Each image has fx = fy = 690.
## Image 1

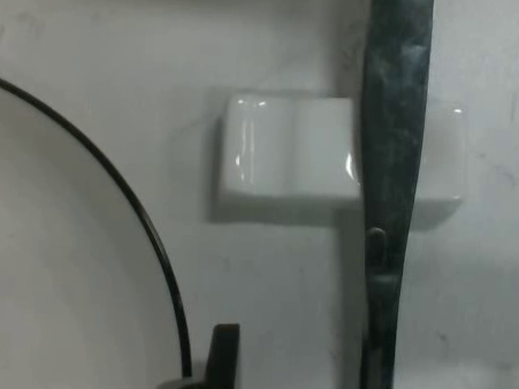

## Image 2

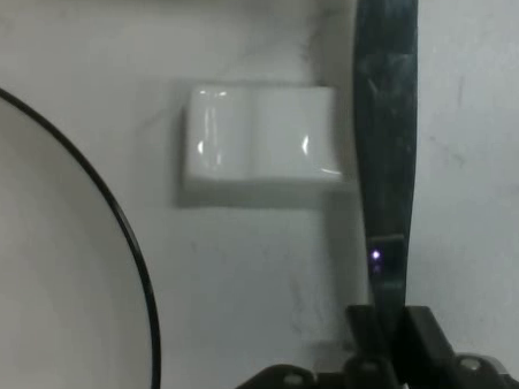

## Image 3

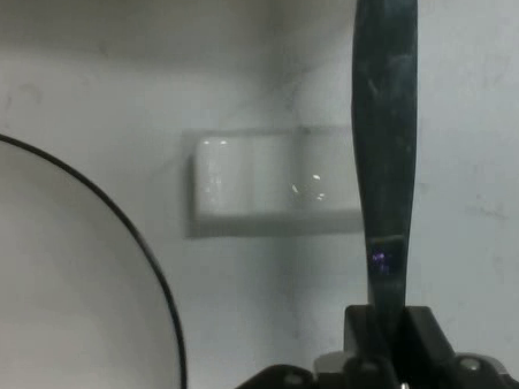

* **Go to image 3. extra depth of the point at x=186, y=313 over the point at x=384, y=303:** 83 mm
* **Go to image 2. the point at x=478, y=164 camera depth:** 227 mm
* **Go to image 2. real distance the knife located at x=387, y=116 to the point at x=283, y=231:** 59 mm
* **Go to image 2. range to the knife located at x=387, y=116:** 180 mm
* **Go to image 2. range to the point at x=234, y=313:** 217 mm
